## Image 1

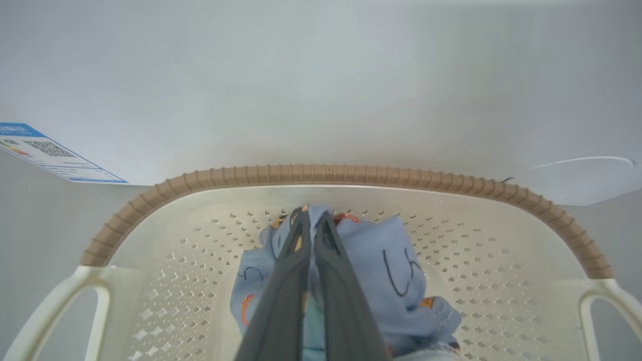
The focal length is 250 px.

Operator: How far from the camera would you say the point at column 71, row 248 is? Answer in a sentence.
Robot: Along the camera's viewing axis, the point at column 71, row 248 is 9.6 inches out.
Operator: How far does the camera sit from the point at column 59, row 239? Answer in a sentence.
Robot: From the lens, the point at column 59, row 239 is about 9.7 inches away.
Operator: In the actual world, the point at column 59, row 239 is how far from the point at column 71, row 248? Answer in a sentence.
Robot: The point at column 71, row 248 lies at a distance from the point at column 59, row 239 of about 0.8 inches.
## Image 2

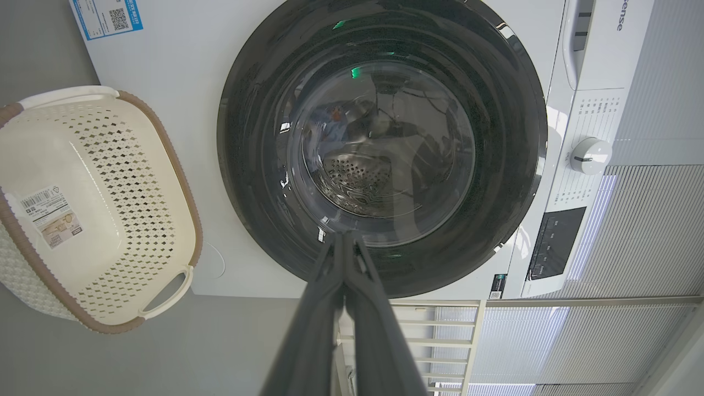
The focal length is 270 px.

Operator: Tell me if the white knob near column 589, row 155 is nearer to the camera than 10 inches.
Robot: no
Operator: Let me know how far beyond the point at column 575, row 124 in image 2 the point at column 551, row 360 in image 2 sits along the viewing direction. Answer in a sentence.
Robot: From the viewpoint, the point at column 551, row 360 in image 2 is farther than the point at column 575, row 124 in image 2 by approximately 51.7 inches.
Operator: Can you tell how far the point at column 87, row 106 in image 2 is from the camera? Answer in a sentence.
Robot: From where the picture was taken, the point at column 87, row 106 in image 2 is about 12.3 inches away.
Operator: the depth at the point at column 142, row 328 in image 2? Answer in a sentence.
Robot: The range from the camera to the point at column 142, row 328 in image 2 is 18.4 inches.
